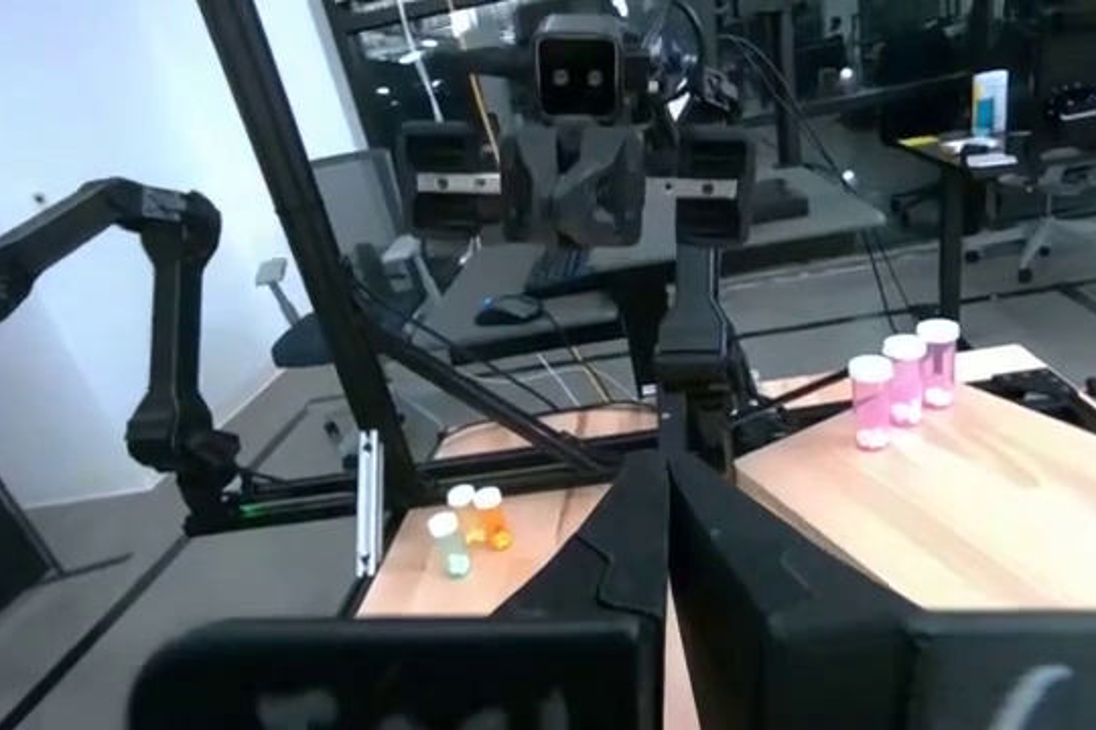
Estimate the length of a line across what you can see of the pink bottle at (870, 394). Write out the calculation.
Actual span ≈ 6.5 cm
Endpoints: (870, 355), (870, 449)
Apparent span = 449 − 355 = 94 px
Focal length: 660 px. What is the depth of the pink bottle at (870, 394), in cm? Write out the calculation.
Distance from the camera = focal length × actual span ÷ apparent span = 660 × 6.5 ÷ 94 = 45.6 cm
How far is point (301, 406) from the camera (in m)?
3.24
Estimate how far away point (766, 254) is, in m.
1.01
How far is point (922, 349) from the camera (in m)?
0.44
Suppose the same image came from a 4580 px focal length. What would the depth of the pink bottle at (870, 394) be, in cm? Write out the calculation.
Distance from the camera = focal length × actual span ÷ apparent span = 4580 × 6.5 ÷ 94 = 316.7 cm
